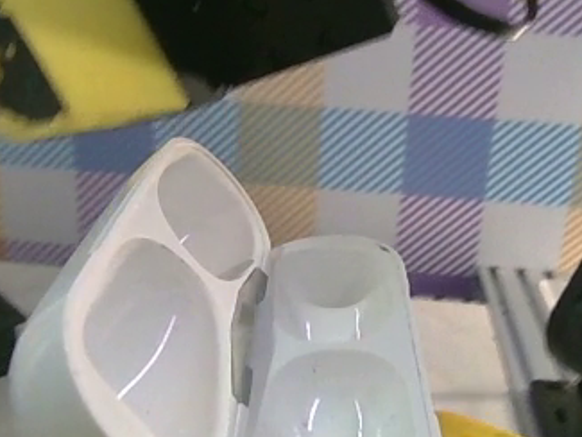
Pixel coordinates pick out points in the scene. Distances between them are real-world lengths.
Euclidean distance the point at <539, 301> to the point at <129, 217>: 67 cm
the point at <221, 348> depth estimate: 7 cm
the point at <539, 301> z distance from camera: 69 cm
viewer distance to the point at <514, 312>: 67 cm
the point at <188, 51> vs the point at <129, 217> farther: the point at <188, 51>
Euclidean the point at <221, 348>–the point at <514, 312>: 64 cm
